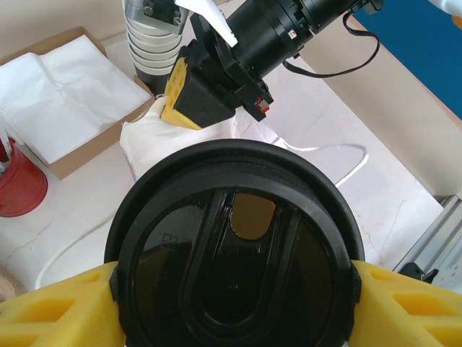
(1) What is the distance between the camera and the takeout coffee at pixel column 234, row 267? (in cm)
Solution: 8.8
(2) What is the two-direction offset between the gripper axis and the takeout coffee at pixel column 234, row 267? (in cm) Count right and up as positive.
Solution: 0.0, 0.7
